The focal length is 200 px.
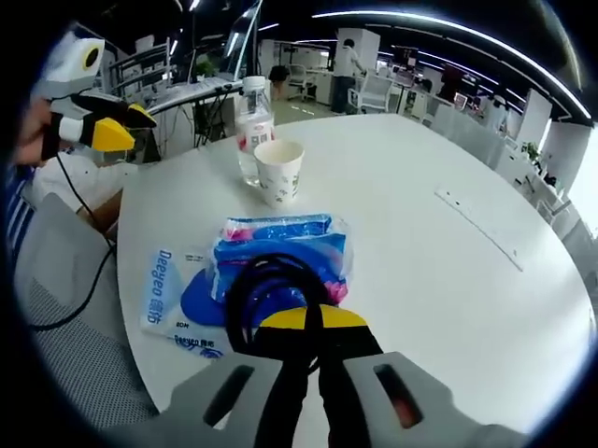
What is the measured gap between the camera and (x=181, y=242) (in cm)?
22.8

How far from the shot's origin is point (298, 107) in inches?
136.15

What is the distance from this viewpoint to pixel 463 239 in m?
0.272

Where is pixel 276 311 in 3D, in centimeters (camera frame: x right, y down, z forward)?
(-3.0, 8.7, 16.8)

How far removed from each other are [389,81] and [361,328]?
10.030ft

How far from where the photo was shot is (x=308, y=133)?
51.1 centimetres

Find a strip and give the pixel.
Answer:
(477,224)

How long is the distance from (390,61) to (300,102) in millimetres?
2151

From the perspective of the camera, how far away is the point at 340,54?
2.703m

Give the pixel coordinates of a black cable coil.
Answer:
(272, 289)

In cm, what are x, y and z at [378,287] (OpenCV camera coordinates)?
(8.2, 8.1, 20.9)

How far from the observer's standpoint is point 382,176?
378 millimetres

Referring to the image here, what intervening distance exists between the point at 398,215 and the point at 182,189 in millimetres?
382

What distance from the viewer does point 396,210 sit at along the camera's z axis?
30.8 centimetres

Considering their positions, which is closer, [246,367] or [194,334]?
[246,367]

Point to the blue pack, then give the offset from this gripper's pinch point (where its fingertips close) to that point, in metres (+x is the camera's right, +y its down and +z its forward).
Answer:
(279, 244), offset (-0.039, -0.030, 0.062)

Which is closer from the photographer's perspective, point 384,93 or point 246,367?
point 246,367

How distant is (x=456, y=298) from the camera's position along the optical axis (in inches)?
7.64

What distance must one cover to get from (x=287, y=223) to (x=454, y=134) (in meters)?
1.049
